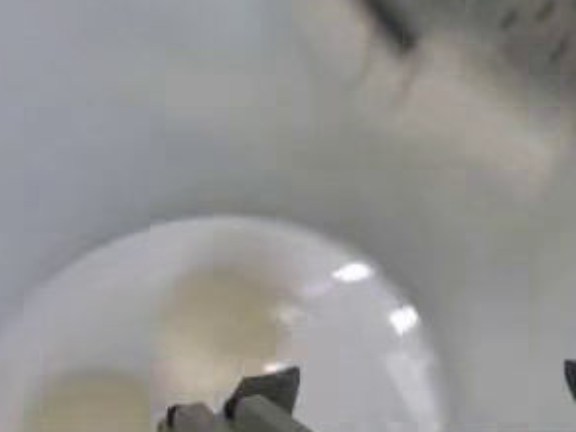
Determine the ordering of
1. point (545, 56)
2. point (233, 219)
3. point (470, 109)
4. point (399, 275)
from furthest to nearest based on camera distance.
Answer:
1. point (399, 275)
2. point (233, 219)
3. point (545, 56)
4. point (470, 109)

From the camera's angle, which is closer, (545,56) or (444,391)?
(545,56)

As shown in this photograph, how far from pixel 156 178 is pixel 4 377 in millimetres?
146

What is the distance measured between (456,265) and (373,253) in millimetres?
67

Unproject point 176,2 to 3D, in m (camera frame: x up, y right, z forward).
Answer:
(0.134, -0.068, 0.432)

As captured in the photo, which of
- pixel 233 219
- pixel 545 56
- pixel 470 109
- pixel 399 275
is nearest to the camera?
pixel 470 109

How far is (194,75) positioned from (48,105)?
87mm

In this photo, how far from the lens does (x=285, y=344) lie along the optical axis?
0.450 metres

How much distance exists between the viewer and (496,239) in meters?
0.485

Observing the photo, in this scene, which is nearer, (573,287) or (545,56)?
(545,56)

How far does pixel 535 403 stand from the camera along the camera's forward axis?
499 mm

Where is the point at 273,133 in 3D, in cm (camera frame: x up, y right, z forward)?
(5.6, -0.8, 44.8)

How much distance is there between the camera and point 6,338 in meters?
0.407

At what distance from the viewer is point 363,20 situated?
12.16 inches

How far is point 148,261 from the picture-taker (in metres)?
0.420

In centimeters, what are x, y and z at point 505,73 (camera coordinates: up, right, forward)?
(6.1, 9.4, 27.0)

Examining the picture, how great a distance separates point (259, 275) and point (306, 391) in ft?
0.297

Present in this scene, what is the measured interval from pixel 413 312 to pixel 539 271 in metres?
0.122

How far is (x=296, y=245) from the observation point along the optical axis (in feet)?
1.420

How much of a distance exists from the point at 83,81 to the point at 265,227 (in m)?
0.140

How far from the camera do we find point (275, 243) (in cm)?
43.1

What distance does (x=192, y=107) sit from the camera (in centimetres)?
43.7

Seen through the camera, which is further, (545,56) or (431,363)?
(431,363)
